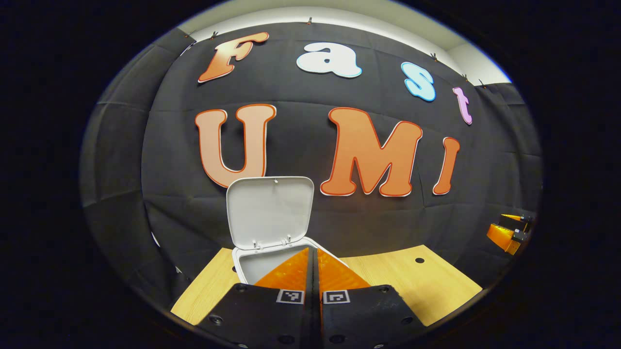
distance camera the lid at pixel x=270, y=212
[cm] I'd say 33.4 cm.
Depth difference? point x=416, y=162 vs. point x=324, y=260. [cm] I'd say 37.0 cm.
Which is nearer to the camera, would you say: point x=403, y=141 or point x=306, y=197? That would be point x=306, y=197.
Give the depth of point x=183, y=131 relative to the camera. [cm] About 39.6 cm from the camera.
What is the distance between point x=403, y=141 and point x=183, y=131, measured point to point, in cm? My estimate is 78.9 cm.
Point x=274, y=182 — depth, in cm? 31.3 cm or so.
